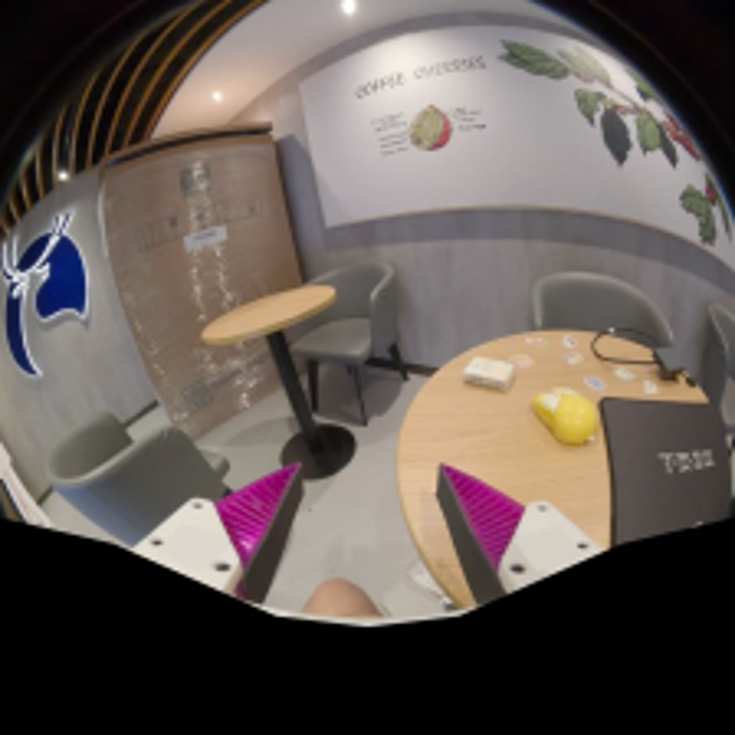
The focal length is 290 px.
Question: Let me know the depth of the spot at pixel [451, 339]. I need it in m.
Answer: Approximately 1.646 meters.

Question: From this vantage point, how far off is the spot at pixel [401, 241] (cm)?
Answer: Roughly 149.5 centimeters.

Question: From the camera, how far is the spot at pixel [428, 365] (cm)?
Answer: That's 184.1 centimeters.

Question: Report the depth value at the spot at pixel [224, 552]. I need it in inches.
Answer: I'd say 2.5 inches.

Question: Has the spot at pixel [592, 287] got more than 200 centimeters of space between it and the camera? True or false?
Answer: false

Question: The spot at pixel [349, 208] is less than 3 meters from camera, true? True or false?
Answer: true

